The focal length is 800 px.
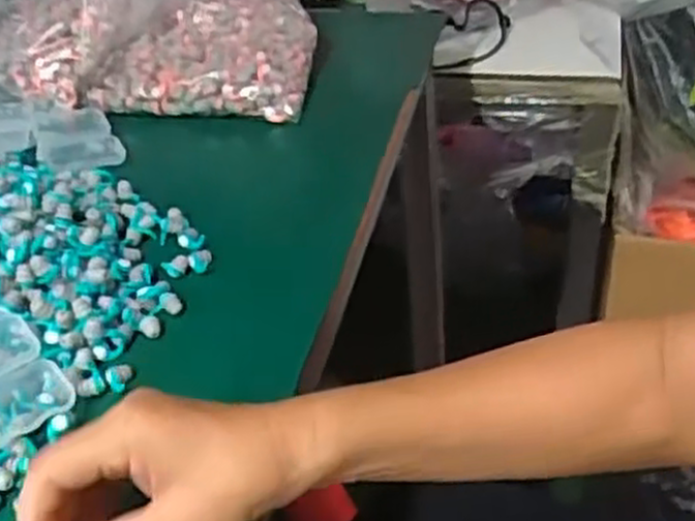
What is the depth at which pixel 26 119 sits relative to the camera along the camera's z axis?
0.681 meters

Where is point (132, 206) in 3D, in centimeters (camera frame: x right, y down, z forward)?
(-14.7, -3.5, 57.7)

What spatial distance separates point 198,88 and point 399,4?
323 millimetres

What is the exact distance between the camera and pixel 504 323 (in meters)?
1.434

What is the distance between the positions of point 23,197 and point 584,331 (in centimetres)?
35.3

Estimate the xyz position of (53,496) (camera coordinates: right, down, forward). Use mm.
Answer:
(-118, 97, 330)

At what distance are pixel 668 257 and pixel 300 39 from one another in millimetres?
533

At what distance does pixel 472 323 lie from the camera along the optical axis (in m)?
1.431

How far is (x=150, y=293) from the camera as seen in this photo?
0.512 m

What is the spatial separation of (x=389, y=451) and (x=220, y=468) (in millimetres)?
75

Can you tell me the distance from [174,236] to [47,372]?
0.138 m

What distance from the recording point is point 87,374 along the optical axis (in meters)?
0.469

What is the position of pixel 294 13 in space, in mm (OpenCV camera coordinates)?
(-44, -217, 745)

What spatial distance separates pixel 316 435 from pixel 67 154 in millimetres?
389

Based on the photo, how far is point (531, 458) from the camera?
1.248ft

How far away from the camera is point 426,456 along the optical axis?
36.5cm

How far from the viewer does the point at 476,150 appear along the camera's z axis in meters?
0.920

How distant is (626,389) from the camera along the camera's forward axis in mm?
373
